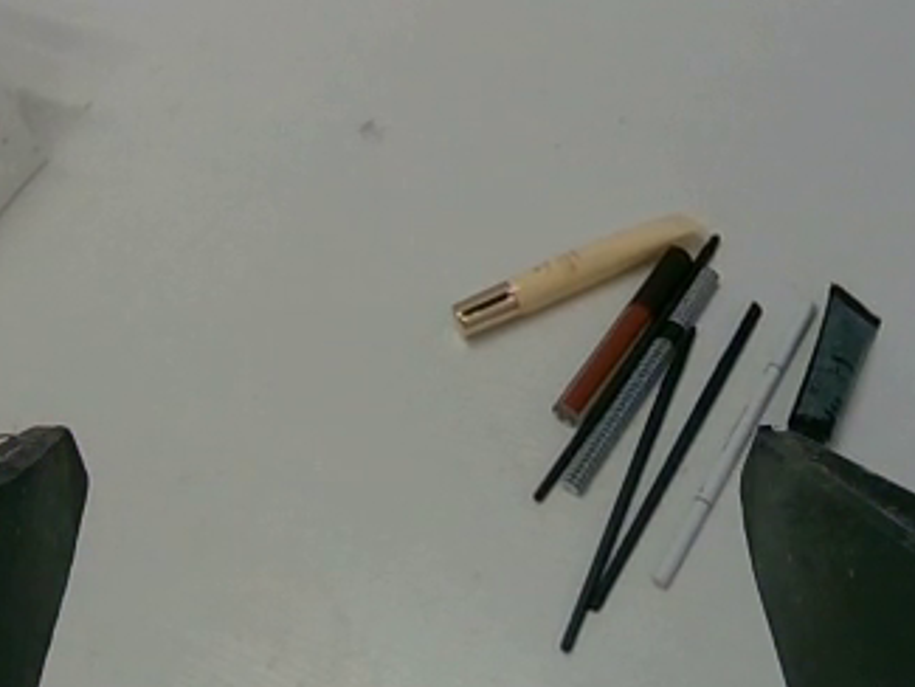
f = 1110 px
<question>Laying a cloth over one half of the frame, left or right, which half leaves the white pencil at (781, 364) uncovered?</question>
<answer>Left</answer>
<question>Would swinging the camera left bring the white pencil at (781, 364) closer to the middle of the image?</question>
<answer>No</answer>
